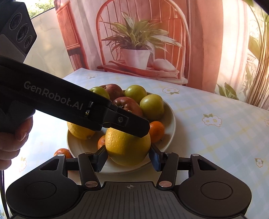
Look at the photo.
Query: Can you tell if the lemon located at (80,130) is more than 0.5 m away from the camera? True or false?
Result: false
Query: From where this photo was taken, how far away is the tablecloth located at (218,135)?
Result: 0.186 m
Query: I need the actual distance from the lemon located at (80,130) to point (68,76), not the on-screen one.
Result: 0.460 m
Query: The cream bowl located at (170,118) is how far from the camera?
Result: 0.206 m
